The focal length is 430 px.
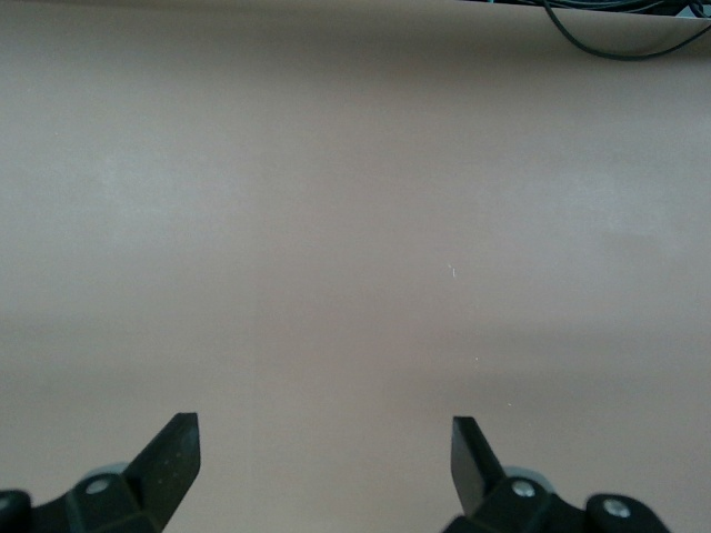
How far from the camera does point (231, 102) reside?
0.552 metres

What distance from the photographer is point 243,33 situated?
0.548 metres

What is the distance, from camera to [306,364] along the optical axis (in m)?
0.572

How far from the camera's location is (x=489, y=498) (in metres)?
0.102

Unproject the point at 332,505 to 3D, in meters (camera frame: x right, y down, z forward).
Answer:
(-0.035, 0.324, 0.582)

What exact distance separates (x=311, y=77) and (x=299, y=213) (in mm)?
177

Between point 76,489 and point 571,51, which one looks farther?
point 571,51

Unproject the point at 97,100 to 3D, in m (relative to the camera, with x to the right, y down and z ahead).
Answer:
(-0.335, -0.216, 0.547)

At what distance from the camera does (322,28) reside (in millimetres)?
551

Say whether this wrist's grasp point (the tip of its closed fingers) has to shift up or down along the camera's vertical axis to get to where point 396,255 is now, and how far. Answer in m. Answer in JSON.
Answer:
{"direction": "up", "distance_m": 0.076}

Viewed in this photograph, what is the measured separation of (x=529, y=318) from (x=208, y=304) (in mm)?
429

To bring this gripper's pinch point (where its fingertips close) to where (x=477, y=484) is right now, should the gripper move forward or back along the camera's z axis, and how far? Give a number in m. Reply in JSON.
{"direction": "back", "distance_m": 0.048}

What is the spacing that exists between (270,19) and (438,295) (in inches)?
16.52

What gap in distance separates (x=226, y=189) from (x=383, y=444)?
0.400 m

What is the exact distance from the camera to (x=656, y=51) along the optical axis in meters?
0.567

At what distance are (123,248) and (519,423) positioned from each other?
1.897 ft

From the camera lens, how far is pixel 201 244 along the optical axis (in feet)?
1.838

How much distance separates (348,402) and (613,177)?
0.468m

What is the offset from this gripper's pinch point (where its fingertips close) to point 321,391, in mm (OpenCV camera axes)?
(-38, 105, 411)

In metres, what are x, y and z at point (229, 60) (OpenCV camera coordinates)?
(-0.166, -0.268, 0.549)

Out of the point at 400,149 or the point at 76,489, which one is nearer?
the point at 76,489

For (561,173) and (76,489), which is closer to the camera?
(76,489)

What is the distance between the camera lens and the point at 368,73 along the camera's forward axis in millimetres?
556

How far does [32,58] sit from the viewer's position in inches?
21.32

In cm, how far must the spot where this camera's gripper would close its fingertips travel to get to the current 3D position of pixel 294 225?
42.2
